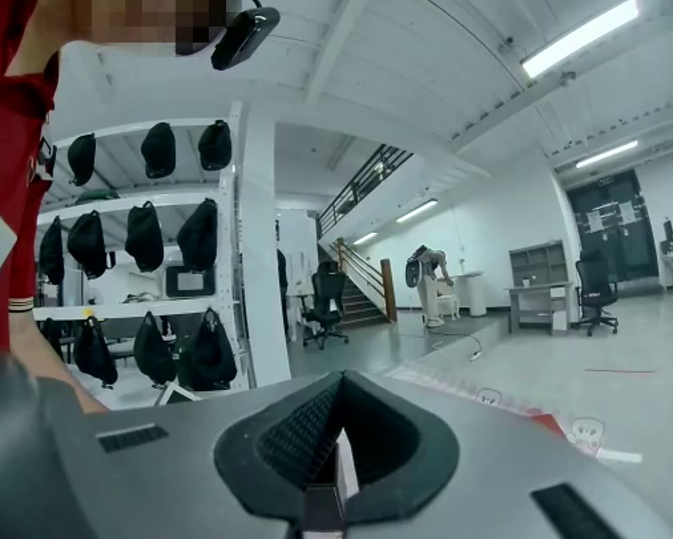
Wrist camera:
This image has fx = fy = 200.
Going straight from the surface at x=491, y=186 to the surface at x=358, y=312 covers 11.6 ft.
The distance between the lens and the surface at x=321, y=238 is 18.8 ft.
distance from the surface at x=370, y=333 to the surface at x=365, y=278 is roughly 5.9 ft
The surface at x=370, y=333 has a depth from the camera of 10.4 ft.
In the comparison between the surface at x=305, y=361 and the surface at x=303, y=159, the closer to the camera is the surface at x=305, y=361.
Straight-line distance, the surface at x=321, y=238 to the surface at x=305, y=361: 13.2 ft.
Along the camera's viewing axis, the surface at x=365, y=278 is 15.5 ft out.
